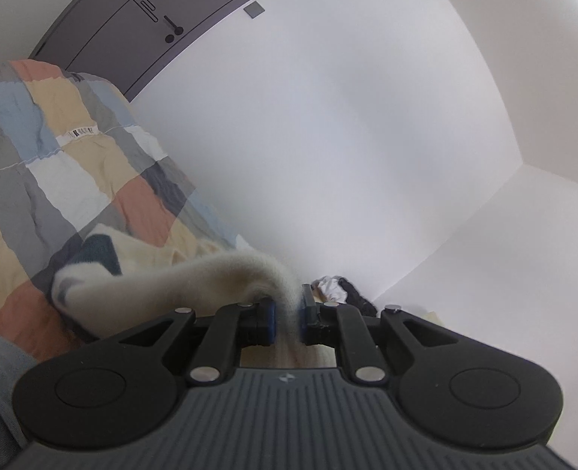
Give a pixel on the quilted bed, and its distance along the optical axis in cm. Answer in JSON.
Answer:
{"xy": [64, 177], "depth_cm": 46.6}

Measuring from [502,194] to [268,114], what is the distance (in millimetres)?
1878

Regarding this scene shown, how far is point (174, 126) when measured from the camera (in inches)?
57.58

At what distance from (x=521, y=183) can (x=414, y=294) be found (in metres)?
1.283

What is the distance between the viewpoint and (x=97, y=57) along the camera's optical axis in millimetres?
1214

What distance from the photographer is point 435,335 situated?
0.263ft

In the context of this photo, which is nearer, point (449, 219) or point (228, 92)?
point (228, 92)

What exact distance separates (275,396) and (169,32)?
184.0 centimetres

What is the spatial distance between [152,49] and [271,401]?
184.2 centimetres

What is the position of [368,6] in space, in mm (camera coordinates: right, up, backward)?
(494, 1412, -1272)

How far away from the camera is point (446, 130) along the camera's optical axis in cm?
162.2

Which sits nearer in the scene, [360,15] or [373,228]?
[360,15]

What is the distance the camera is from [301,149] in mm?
1600

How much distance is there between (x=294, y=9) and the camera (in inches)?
49.79

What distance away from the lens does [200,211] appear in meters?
1.050

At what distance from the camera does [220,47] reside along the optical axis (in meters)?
1.316

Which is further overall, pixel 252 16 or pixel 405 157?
pixel 405 157

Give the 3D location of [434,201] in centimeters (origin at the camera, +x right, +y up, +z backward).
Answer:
(103.8, 22.9, -181.5)
